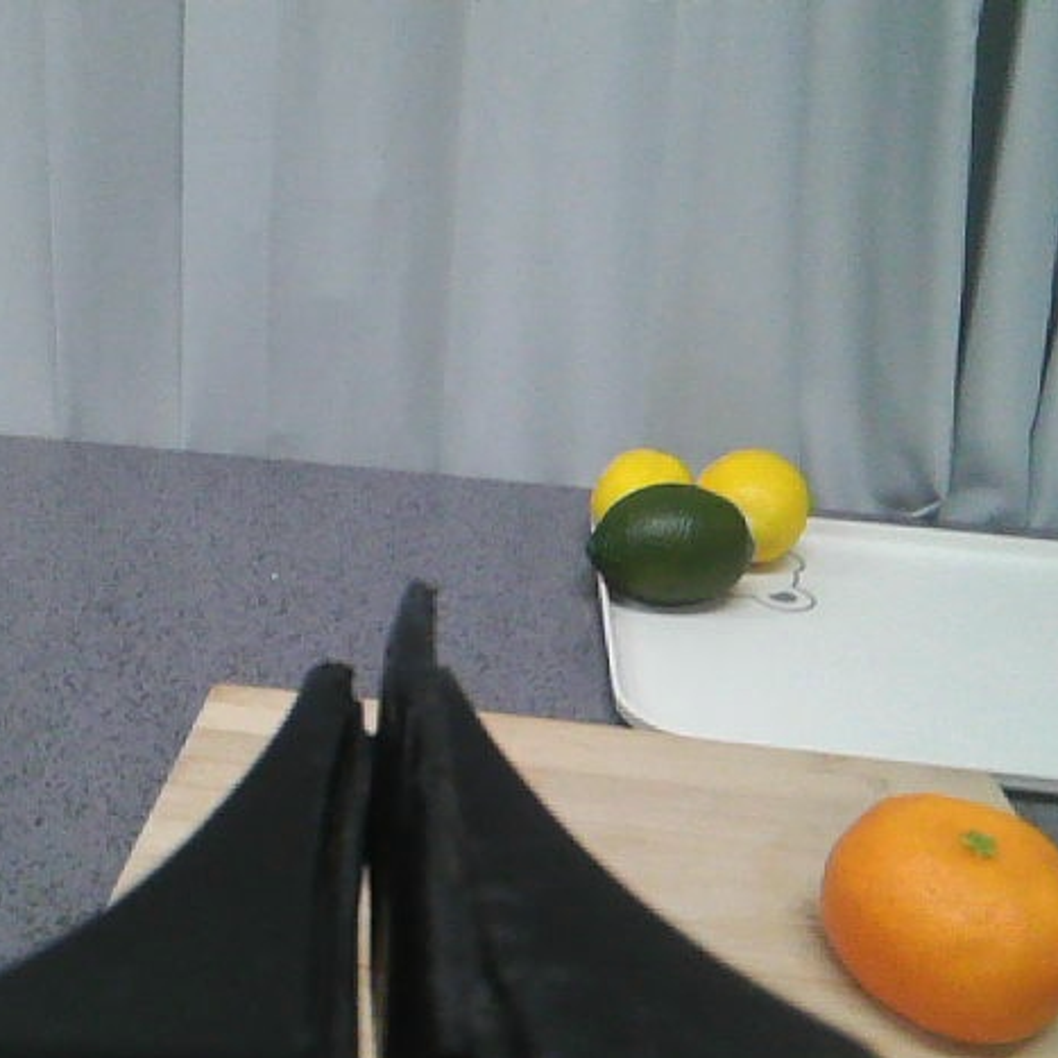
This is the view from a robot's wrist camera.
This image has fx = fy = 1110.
Query: width of the green fruit at pixel (673, 544) more than 7.7 inches? (Y/N)
Result: N.
Query: Toward the green fruit at pixel (673, 544): does the orange at pixel (957, 911) go closer to the camera or farther from the camera?
Result: Farther.
Query: What is the depth of the yellow lemon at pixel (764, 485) relative to the orange at pixel (957, 911), as seen from the camera: closer or farther?
Result: Farther.
Query: When the wooden board at pixel (719, 832) is moved to the orange at pixel (957, 911), does it go right or left in the photo?
Result: Right.
Query: Direction check: does moving the green fruit at pixel (673, 544) to the orange at pixel (957, 911) mean going left or right in the image?
Result: Right.
